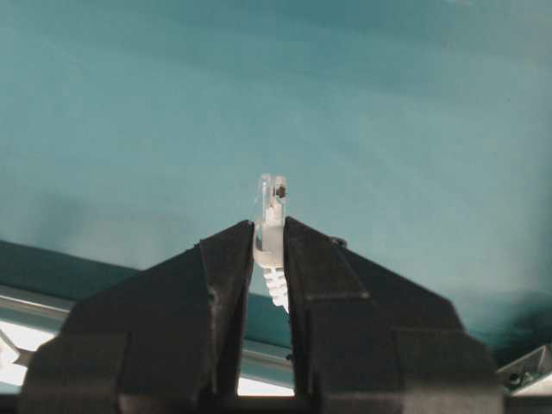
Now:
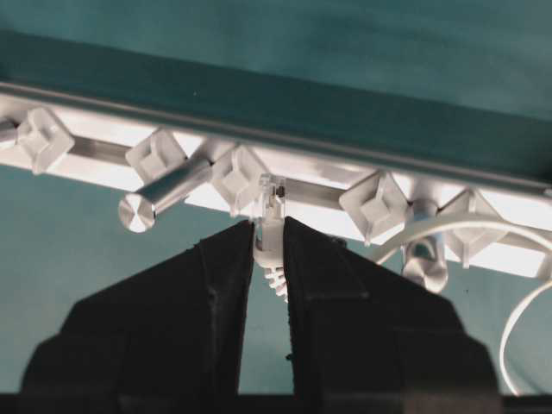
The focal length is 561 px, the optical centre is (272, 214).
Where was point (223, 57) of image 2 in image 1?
hidden
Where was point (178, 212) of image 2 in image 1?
hidden
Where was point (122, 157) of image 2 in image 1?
hidden
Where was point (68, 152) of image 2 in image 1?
[13, 362]
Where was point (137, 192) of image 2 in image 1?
out of view
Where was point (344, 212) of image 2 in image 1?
out of view
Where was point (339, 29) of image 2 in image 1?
hidden
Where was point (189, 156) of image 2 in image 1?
hidden
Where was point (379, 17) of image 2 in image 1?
hidden
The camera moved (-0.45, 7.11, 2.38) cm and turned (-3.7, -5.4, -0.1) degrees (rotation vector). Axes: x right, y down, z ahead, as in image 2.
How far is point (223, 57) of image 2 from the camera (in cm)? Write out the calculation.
In image 1: hidden, so can't triangulate
Estimated depth ≈ 22.7 cm
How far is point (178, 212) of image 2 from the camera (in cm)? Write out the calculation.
In image 1: hidden, so can't triangulate
Estimated depth ≈ 25.5 cm
